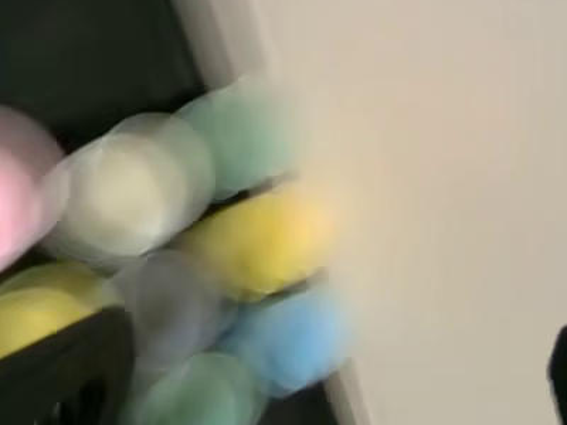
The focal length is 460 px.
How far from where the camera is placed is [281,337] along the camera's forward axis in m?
0.37

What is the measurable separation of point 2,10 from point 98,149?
0.15 m

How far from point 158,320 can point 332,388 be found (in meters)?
0.20

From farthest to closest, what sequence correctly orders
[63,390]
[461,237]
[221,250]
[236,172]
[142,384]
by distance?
[461,237] → [236,172] → [221,250] → [142,384] → [63,390]

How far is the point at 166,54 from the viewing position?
420mm

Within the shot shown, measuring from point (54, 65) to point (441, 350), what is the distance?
0.40 m

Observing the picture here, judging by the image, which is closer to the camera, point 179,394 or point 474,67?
point 179,394

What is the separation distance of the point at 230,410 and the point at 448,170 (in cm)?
25.9

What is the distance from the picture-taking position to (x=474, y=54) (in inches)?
15.02

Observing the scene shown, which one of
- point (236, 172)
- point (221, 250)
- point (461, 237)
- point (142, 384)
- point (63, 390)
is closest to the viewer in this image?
point (63, 390)

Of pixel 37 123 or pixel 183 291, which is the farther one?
pixel 37 123

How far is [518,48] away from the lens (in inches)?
15.21

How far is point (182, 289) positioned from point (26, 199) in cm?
10.9

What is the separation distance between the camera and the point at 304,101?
36.4 centimetres

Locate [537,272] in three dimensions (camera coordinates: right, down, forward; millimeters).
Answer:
(240, 57, 415)

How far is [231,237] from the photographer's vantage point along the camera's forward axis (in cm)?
34.2

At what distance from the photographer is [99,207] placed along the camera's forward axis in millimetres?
295

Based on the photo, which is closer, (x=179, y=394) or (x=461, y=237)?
(x=179, y=394)

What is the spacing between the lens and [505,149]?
1.297 ft

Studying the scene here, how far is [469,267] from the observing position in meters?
0.40

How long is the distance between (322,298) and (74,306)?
0.20 metres

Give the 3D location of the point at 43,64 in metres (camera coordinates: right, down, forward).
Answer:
(-0.179, -0.111, 0.356)

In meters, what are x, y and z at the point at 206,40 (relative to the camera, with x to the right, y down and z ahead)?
(-0.067, -0.151, 0.407)
